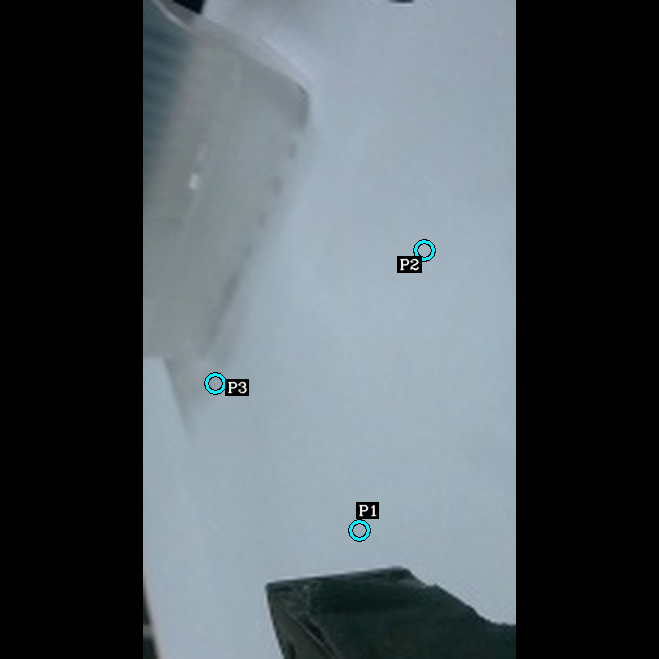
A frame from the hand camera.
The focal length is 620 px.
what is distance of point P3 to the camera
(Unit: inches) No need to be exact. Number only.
17
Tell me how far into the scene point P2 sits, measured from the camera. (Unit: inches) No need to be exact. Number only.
11
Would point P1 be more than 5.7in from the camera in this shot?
Yes.
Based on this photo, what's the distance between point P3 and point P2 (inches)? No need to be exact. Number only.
9
